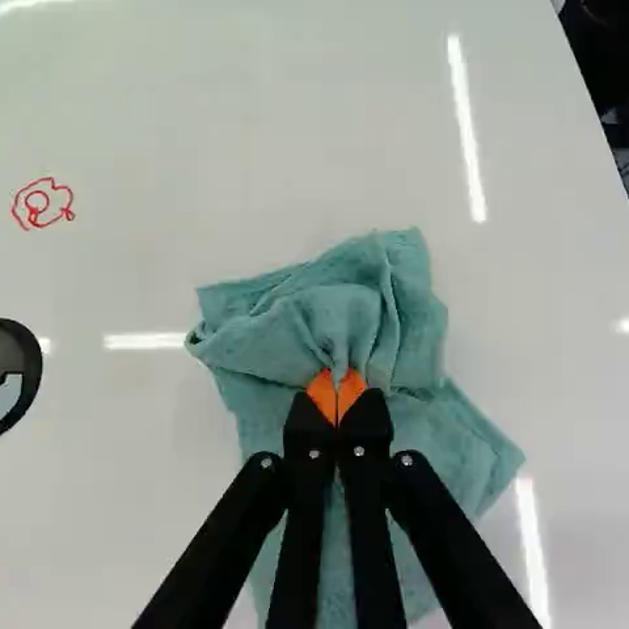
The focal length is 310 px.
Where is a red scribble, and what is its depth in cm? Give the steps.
Location: (38, 203)
Edge pixels: (11, 210), (72, 194)
Apparent size = sqrt((72 - 11)^2 + (210 - 194)^2) = 63 px
True size ≈ 5.4 cm
Depth = focal length * true size / apparent size = 310 * 5.4 / 63 = 26.6 cm
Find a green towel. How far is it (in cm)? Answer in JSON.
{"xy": [323, 316], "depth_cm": 16.1}
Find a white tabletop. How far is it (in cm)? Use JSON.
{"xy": [100, 523], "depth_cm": 19.6}
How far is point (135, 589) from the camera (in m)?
0.187
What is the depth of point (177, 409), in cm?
21.3
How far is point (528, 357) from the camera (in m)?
0.219
